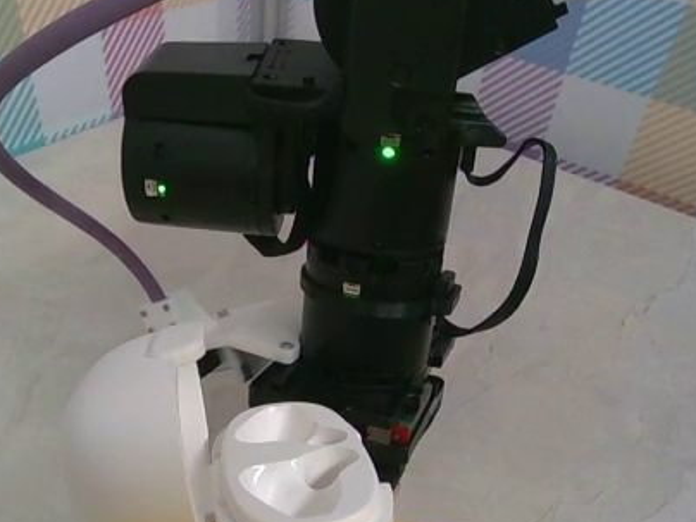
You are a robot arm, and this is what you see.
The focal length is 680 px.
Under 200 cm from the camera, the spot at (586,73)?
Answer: yes
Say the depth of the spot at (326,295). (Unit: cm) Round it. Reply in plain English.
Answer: Somewhere near 27 cm.
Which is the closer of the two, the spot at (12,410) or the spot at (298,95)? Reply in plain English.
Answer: The spot at (298,95) is the nearer one.
